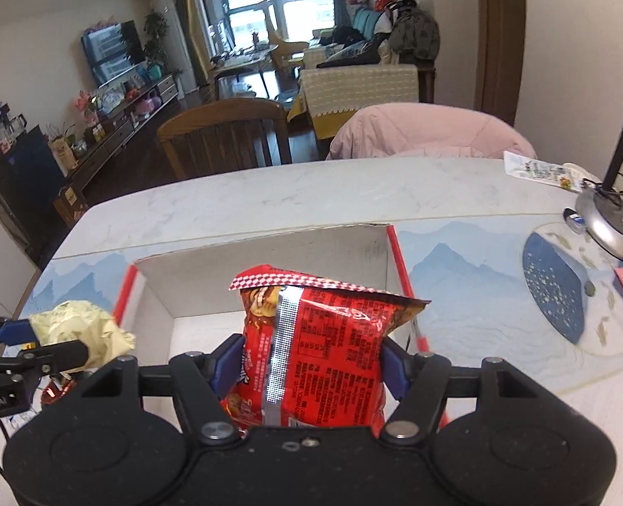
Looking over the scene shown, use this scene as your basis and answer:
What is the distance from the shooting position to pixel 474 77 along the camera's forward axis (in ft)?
5.32

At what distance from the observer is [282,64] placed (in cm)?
373.3

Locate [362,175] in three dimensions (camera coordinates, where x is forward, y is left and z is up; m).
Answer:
(0.545, -0.090, 0.140)

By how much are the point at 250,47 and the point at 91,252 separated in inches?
163.87

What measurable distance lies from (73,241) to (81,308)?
0.54 meters

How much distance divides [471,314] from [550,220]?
26.0 cm

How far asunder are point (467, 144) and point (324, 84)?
1.31 metres

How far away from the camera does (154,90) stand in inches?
127.33

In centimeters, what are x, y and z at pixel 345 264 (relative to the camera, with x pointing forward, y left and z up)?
(33.1, -3.6, -1.2)

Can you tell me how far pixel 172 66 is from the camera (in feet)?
11.93

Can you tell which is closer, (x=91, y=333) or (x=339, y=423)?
(x=339, y=423)

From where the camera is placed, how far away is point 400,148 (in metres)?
0.69

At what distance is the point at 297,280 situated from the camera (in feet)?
0.43

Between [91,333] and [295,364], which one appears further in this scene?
[91,333]

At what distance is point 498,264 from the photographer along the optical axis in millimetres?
367

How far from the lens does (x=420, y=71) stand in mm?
1614

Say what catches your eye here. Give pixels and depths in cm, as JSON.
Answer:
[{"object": "blue mountain-print mat", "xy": [465, 267], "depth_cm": 37.4}, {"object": "yellow snack", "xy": [80, 332], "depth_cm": 17.0}, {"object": "red snack bag", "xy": [318, 346], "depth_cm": 12.1}]
